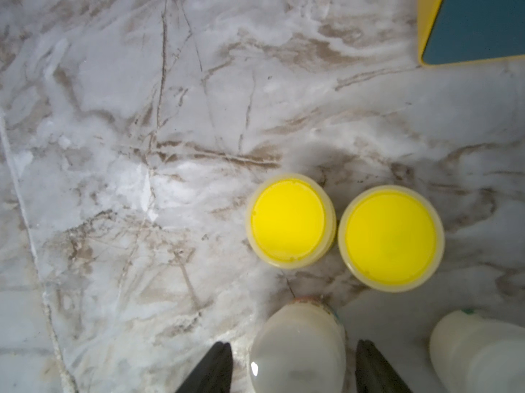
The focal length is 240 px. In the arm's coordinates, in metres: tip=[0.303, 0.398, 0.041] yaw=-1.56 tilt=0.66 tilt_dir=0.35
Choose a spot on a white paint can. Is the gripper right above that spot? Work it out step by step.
White paint can: pixel (299, 363)
Spot straight below the gripper: (295, 353)
Offset right in the image ~ 0.004 m
Offset up in the image ~ 0.001 m
Image right, in the arm's axes = (cos(yaw), sin(yaw)) = (cos(-1.56), sin(-1.56)) = (0.011, -1.000)
Image up, in the arm's axes = (-sin(yaw), cos(yaw)) = (1.000, 0.011)
Move = offset right * image right + offset up * image up = 0.004 * (0.011, -1.000) + 0.001 * (1.000, 0.011) = (0.001, -0.004) m
New position = tip + move = (0.303, 0.398) + (0.001, -0.004) = (0.304, 0.394) m
Length of the move = sqrt(0.001**2 + (-0.004)**2) = 0.004 m
Lined up (within 0.02 m)? 0.004 < 0.02, so yes
